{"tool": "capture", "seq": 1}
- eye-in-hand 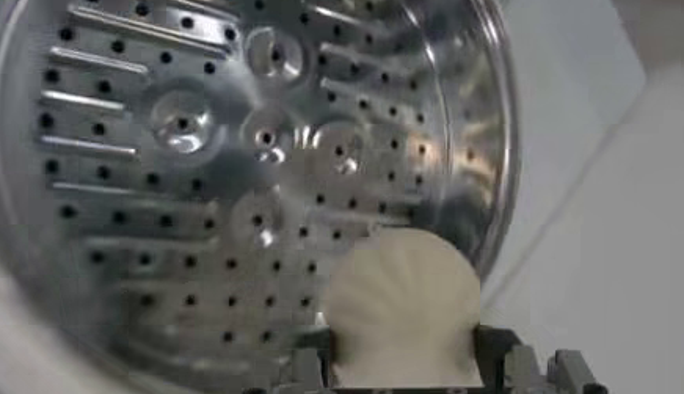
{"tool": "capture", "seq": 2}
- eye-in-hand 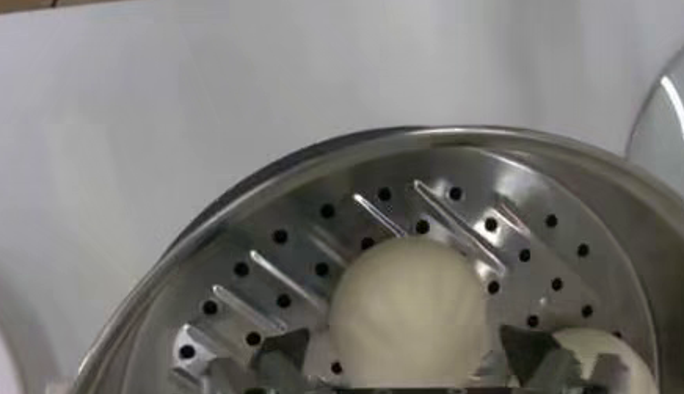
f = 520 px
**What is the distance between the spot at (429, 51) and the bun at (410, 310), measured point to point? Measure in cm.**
23.5 cm

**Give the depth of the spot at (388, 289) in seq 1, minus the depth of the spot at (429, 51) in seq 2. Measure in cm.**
-16.8 cm

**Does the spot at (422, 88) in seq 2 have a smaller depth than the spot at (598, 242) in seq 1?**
Yes

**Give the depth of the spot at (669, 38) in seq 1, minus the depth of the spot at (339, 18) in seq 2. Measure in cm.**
39.8 cm

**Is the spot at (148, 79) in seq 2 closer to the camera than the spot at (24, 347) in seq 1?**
No

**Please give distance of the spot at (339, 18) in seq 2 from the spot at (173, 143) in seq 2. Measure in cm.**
15.0 cm

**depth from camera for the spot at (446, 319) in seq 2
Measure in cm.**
23.7 cm

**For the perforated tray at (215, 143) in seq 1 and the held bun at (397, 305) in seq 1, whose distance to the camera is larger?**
The perforated tray

